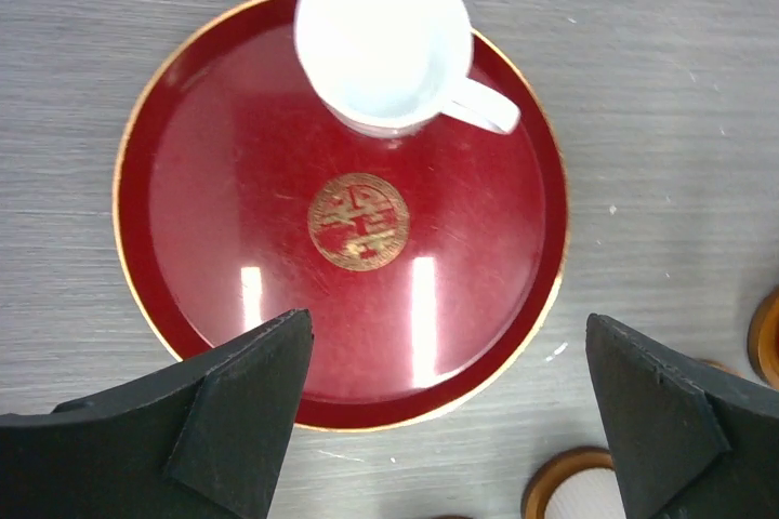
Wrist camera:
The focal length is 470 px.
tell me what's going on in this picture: a white mug sits near the edge of a round red tray with a gold emblem, on a grey wood-grain surface, with two dark gripper fingers reaching in from below.
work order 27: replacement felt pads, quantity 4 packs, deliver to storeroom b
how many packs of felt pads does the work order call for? 4 packs
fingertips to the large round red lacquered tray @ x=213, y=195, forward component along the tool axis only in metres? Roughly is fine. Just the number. 0.16
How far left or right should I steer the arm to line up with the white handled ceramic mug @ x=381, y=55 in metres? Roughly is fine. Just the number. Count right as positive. -0.04
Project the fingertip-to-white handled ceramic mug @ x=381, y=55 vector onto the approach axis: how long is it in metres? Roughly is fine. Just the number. 0.16
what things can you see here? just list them red round tray, white mug, dark gripper fingers, round brown-rimmed objects, grey wood-grain surface
